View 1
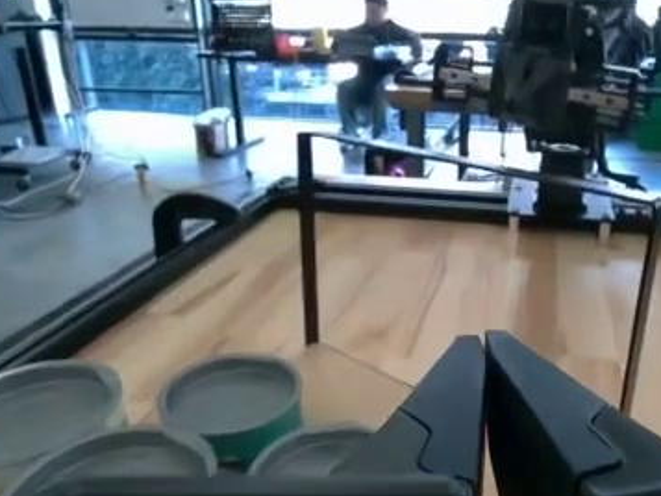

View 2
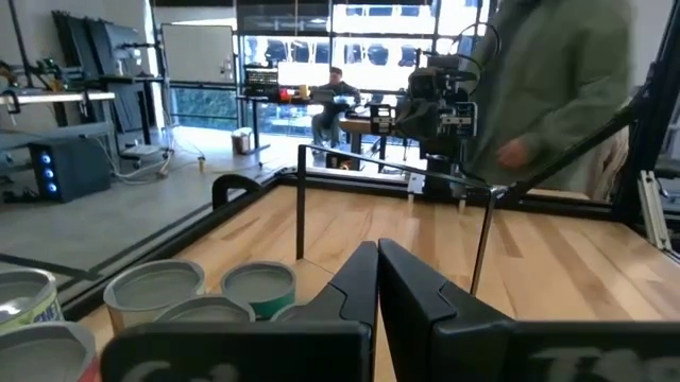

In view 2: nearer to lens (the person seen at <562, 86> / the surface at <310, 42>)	the person seen at <562, 86>
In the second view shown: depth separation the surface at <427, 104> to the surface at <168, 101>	3.7 meters
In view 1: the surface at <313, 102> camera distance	4.2 meters
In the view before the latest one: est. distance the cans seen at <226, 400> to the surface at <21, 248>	3.2 meters
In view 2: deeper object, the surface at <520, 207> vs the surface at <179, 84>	the surface at <179, 84>
